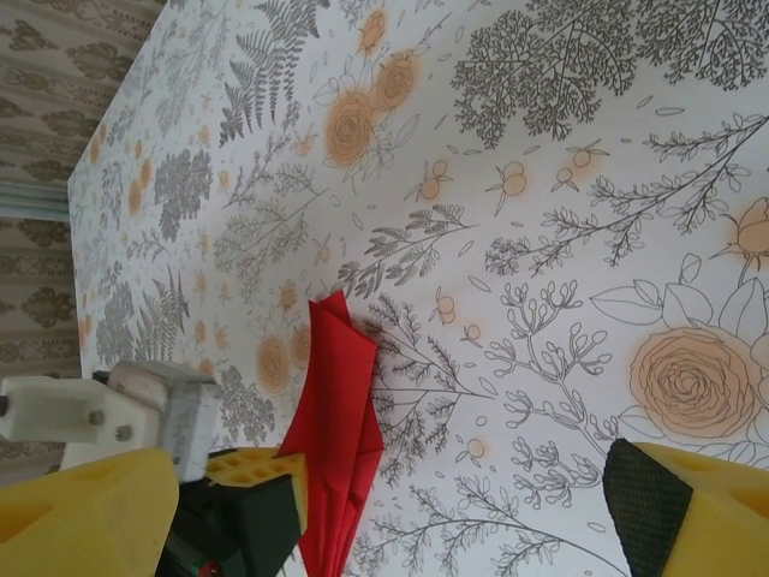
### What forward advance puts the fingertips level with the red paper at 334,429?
0.147m.

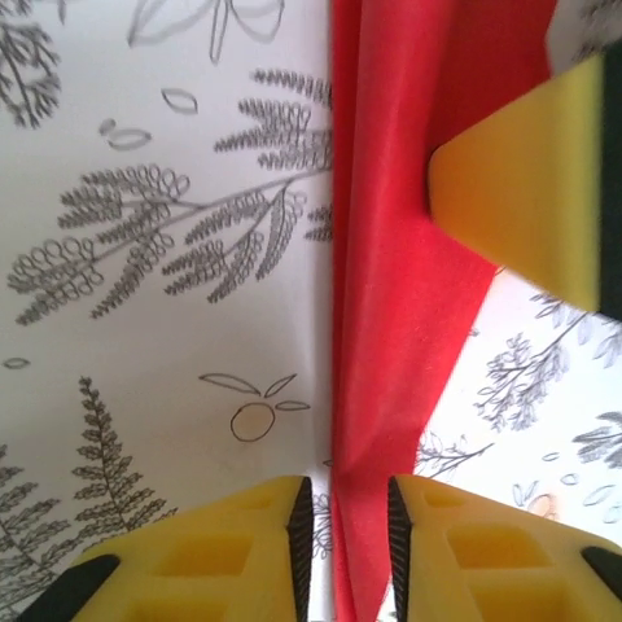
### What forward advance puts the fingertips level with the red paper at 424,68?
0.035m.

